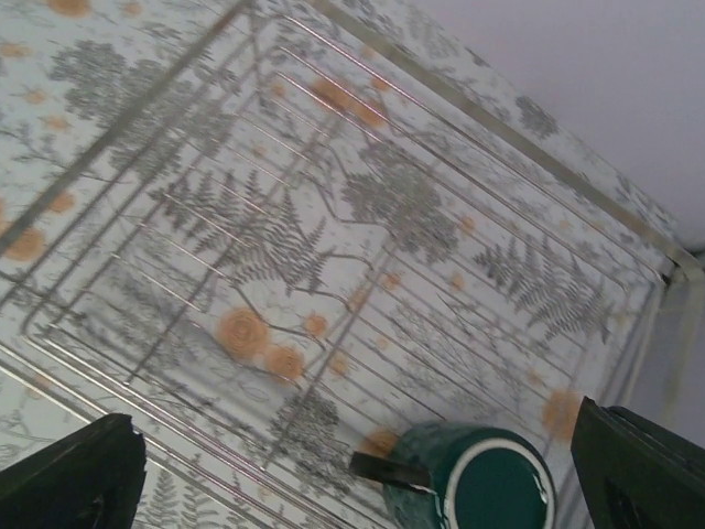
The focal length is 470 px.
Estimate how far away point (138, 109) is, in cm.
39.6
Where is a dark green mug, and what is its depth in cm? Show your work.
Pixel: (465, 478)
Opposite edges: (359, 475), (550, 475)
Span in pixels = 550 - 359 = 191 px
True span ≈ 11.6 cm
Depth = focal length * true span / span in pixels = 470 * 11.6 / 191 = 28.5 cm
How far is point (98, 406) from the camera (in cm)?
33.0
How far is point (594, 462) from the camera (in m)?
0.095
